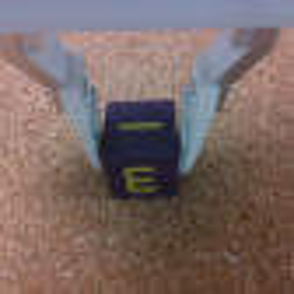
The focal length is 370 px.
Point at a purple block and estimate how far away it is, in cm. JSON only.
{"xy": [138, 152], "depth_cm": 16.8}
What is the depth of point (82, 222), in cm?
18.7
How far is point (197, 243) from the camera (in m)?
0.178
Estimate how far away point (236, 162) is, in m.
0.204
